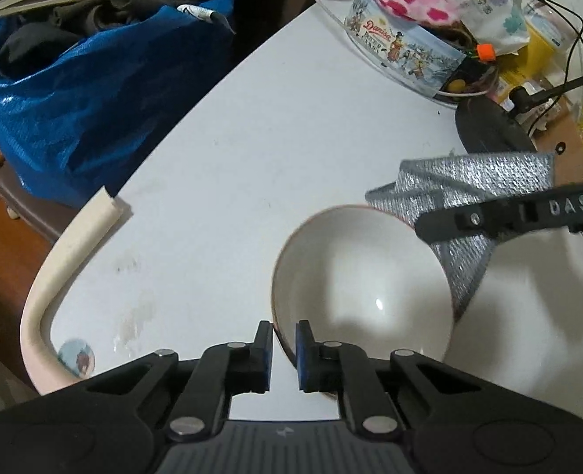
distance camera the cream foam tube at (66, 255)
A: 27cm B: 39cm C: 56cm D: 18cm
D
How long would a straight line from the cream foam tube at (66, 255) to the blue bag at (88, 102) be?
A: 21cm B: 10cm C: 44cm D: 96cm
A
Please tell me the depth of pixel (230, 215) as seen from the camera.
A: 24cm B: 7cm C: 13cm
A
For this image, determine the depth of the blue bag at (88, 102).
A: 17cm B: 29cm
B
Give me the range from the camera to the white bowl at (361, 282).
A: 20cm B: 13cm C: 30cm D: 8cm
A
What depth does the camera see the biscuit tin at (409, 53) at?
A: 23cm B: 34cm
B
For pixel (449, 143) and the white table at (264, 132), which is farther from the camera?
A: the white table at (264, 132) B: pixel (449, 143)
B
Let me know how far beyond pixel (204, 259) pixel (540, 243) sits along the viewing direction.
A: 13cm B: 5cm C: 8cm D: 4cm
A
